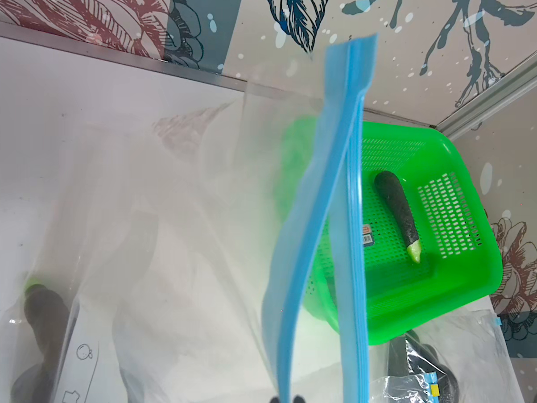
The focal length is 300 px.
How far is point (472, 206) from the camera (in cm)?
51.2
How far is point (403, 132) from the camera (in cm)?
46.9
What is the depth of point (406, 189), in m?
0.577
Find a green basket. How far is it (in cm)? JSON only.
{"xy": [419, 282], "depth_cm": 51.6}
